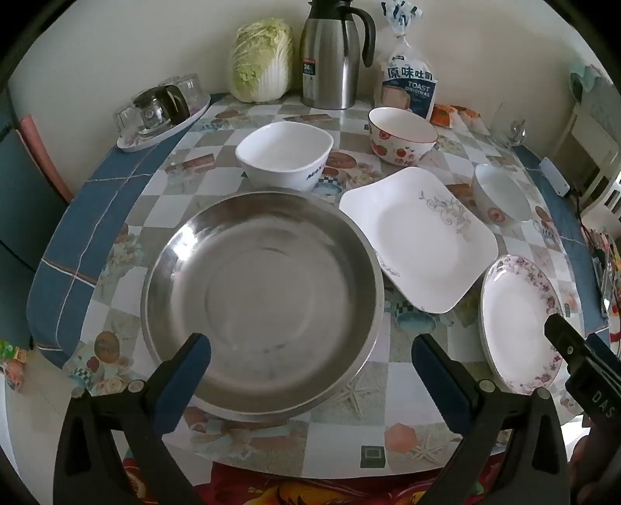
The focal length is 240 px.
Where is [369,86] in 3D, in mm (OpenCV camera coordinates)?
(155, -464, 470)

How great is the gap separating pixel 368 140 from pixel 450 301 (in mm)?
307

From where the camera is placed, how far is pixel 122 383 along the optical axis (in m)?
0.182

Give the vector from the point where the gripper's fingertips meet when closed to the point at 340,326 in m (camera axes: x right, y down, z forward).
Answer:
(0.030, 0.021, 0.091)

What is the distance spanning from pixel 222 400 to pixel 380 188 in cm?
29.0

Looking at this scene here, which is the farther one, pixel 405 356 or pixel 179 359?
pixel 405 356

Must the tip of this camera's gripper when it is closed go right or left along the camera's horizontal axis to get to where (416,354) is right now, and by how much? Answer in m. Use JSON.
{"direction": "right", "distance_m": 0.049}

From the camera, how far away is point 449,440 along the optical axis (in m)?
0.158

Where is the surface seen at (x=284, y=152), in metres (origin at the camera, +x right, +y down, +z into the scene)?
(-0.037, -0.167, 0.318)

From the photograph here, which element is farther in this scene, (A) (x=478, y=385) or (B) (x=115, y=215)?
(B) (x=115, y=215)

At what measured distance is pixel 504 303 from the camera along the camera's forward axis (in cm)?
22.1

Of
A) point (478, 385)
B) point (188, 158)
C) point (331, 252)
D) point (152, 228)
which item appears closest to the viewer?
point (478, 385)

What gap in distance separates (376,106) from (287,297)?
47.7cm

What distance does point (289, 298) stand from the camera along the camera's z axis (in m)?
0.236

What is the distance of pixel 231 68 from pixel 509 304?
0.639m

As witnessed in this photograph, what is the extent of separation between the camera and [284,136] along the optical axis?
0.980 ft

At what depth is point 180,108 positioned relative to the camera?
380mm

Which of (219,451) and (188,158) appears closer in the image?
(219,451)

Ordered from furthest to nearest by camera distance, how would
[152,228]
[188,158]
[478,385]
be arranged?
[188,158] → [152,228] → [478,385]

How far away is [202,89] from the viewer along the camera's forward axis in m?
0.498

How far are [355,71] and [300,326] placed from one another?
508mm

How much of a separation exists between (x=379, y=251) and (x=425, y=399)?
0.535 feet

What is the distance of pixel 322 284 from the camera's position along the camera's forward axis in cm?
24.3

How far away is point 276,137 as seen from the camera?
11.74 inches

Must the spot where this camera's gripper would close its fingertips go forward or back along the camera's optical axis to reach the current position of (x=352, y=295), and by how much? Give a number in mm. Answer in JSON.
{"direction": "forward", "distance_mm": 101}

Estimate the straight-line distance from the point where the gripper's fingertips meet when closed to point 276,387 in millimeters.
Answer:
100

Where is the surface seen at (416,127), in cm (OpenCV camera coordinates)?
(18.1, -23.6, 32.4)
